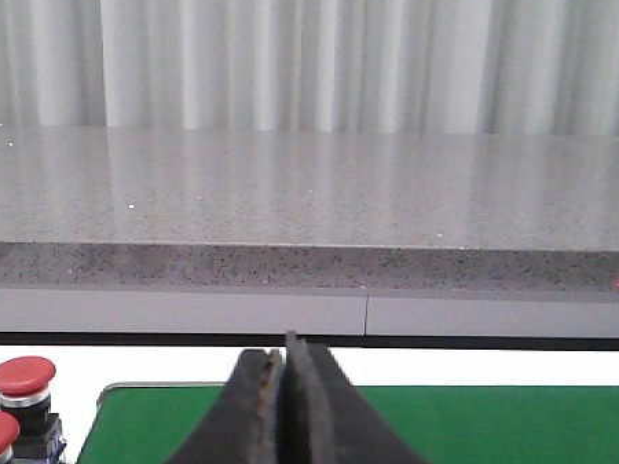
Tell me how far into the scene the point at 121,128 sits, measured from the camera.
45 inches
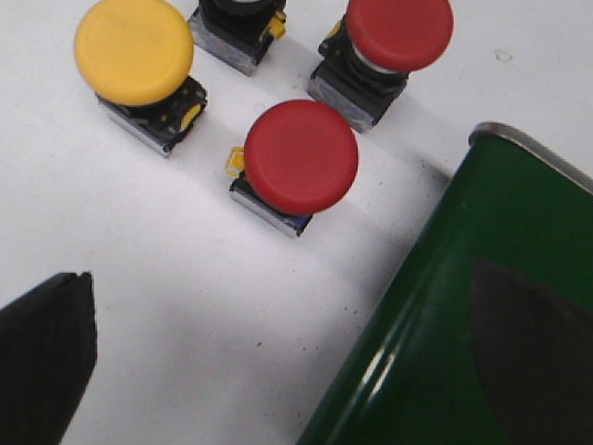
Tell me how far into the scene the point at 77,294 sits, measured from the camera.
4 inches
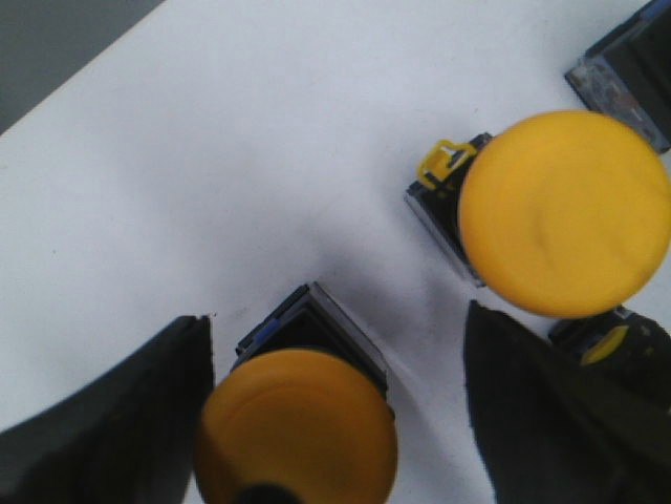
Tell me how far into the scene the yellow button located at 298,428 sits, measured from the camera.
4 inches
